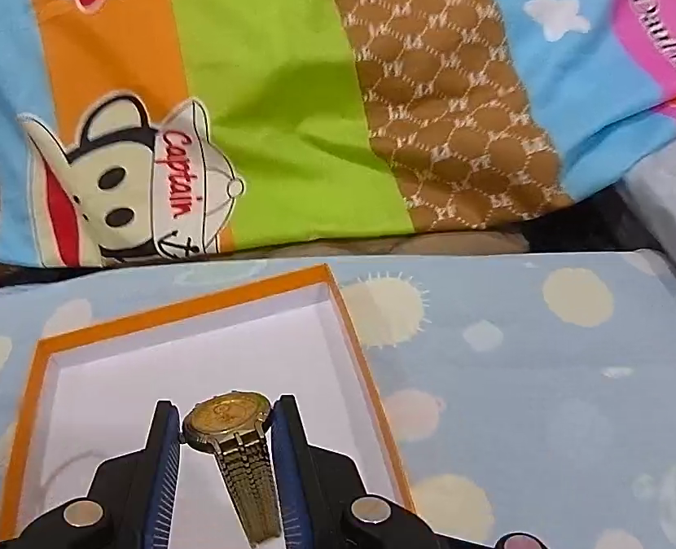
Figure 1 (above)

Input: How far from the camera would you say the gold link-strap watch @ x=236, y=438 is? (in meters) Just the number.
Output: 0.113
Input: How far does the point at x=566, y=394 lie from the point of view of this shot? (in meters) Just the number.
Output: 0.260
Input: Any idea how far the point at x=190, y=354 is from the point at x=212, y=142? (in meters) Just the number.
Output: 0.206
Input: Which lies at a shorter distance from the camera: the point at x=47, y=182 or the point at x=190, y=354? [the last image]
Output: point at x=190, y=354
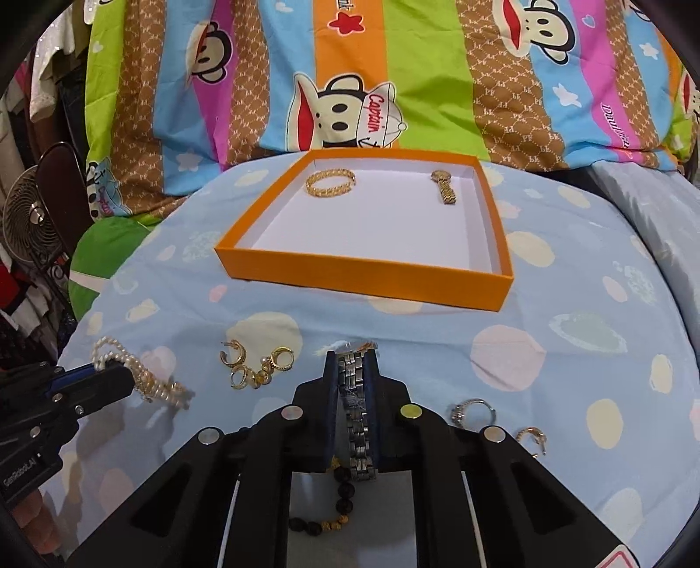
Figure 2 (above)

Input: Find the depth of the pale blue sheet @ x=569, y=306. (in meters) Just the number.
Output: 0.152
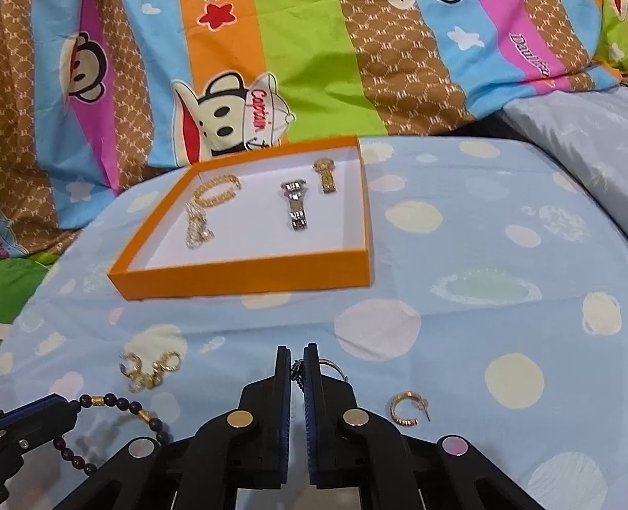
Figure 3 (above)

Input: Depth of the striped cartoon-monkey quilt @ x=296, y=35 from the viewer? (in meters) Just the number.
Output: 0.447
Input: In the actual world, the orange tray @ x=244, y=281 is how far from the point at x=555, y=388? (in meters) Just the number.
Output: 0.204
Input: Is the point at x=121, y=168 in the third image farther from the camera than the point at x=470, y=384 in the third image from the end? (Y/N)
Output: Y
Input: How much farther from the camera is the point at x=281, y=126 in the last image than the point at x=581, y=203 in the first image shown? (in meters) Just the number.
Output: 0.090
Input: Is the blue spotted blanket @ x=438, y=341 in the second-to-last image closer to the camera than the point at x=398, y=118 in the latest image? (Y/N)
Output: Y
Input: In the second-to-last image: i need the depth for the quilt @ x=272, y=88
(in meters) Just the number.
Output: 0.413
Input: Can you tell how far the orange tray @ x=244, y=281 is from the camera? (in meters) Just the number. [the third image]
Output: 0.211
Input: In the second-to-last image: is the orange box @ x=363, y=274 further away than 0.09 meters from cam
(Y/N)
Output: Y
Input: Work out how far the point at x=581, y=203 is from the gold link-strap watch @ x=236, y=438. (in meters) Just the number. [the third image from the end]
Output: 0.382
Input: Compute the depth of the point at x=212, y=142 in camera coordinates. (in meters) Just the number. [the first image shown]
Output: 0.430
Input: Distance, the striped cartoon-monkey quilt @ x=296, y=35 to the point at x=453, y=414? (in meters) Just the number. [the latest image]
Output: 0.558
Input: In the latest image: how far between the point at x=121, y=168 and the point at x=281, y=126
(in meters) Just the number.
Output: 0.343
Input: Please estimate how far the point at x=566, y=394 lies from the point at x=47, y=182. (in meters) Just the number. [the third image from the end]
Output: 0.472
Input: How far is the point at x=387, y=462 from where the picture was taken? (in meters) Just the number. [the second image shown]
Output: 0.066
